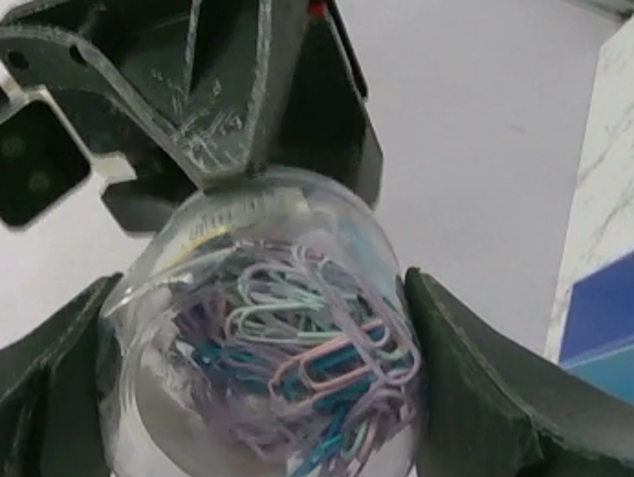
The surface at column 431, row 334 lies at roughly 11.7 centimeters from the camera.
The image puts the surface at column 96, row 276 at a depth of 68.5 centimeters.
From the viewpoint of this photo, the surface at column 288, row 375 is 11.1 centimeters away.
Between the surface at column 178, row 354 and the surface at column 592, row 366, the distance is 48.1 centimeters.
Of the surface at column 592, row 366 and the surface at column 39, row 110, the more remote from the camera is the surface at column 592, row 366.
Of the surface at column 178, row 354 and the surface at column 620, row 215, the shallower in depth is the surface at column 178, row 354.
